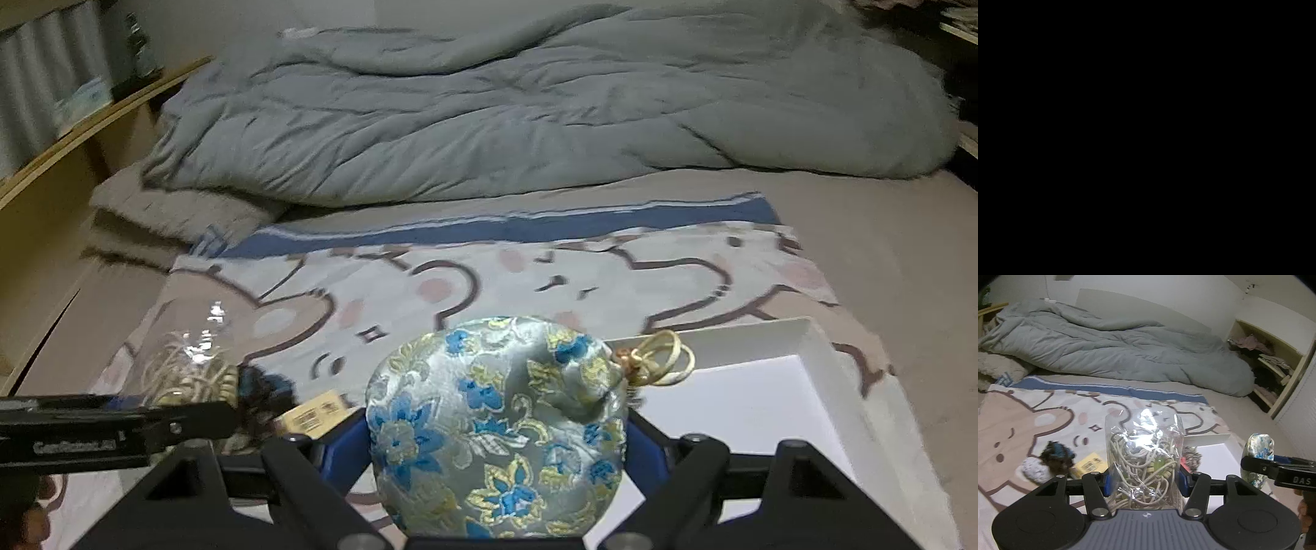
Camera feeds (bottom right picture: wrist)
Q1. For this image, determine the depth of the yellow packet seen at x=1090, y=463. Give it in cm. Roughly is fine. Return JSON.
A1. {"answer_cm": 31}

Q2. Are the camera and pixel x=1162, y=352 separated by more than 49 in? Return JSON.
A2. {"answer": false}

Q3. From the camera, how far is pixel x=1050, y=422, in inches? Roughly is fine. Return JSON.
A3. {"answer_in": 15}

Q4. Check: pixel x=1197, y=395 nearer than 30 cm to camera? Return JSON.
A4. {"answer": false}

